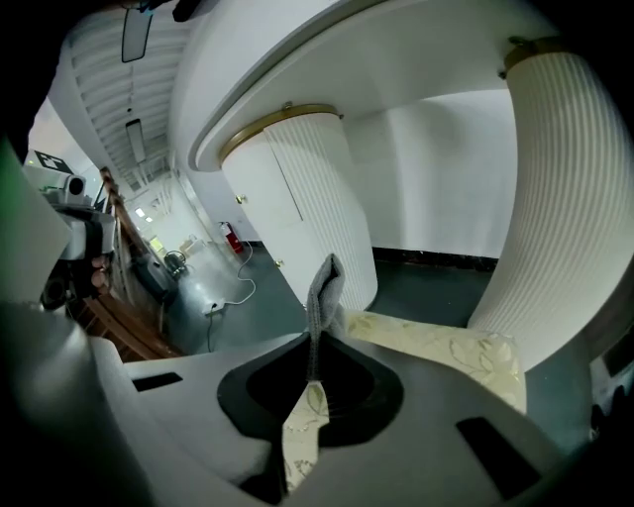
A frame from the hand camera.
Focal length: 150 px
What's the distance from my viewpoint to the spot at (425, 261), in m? The camera sees the spot at (425, 261) at a depth of 0.688 m.
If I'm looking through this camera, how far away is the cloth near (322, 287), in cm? Along the camera's viewing axis, the cloth near (322, 287) is 12.0 cm out.
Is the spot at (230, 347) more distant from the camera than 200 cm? No.
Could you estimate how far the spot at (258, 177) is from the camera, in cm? The distance from the camera to the spot at (258, 177) is 31.1 cm.
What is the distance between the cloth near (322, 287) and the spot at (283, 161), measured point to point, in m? A straight line from the cloth near (322, 287) to the spot at (283, 161) would be 0.296 m long.
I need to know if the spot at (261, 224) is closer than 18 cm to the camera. No.
